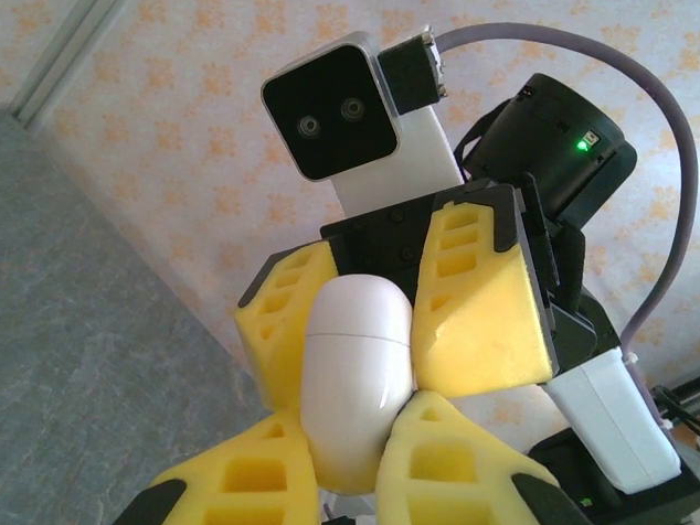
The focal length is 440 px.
Seen from the camera, which is farther off, the point at column 14, row 347 or the point at column 501, row 472? Use a full sentence. -> Of the point at column 14, row 347 and the point at column 501, row 472, the one farther from the camera is the point at column 14, row 347.
Compute the norm of the vector from the point at column 194, row 70 to the point at column 512, row 120. (in meters) Use a full sentence. -> Going straight from the point at column 194, row 70 to the point at column 512, row 120 covers 0.592 m.
Is the point at column 289, row 301 farther from the camera than the point at column 611, row 77? -> nope
Is the point at column 194, row 70 out past 0.4 m from the camera? -> yep
Tell me how far into the scene the point at column 563, row 210 sits, measured from the camera. (in meters) Use a full sentence. -> Along the camera's viewing axis, the point at column 563, row 210 is 0.233 m out.
Estimate the true distance between the point at column 563, row 210 and the point at column 611, row 77. (in meters) Use a full sentence. -> A straight line from the point at column 563, row 210 to the point at column 611, row 77 would be 0.457 m long.
In this picture, how far from the camera is the point at column 512, row 120 (meters)? Use a full sentence. -> In this image, the depth of the point at column 512, row 120 is roughly 0.220 m.
